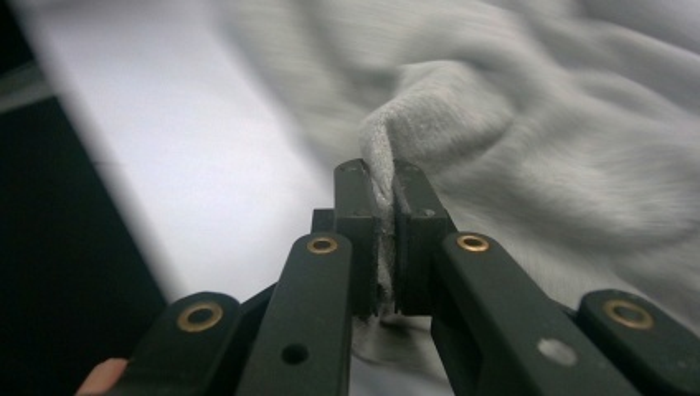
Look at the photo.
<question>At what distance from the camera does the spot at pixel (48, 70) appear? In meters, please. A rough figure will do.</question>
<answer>The camera is 0.19 meters from the spot at pixel (48, 70).</answer>
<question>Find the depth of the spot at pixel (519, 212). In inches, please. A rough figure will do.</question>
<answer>Roughly 5 inches from the viewpoint.</answer>
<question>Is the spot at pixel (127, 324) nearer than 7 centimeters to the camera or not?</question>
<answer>No.</answer>
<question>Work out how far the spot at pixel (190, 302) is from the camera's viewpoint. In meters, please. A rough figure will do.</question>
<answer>Close to 0.06 meters.</answer>
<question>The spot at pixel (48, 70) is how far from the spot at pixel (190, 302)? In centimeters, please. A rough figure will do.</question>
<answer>roughly 21 centimeters</answer>
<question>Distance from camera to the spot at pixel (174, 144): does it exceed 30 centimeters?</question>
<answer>No.</answer>
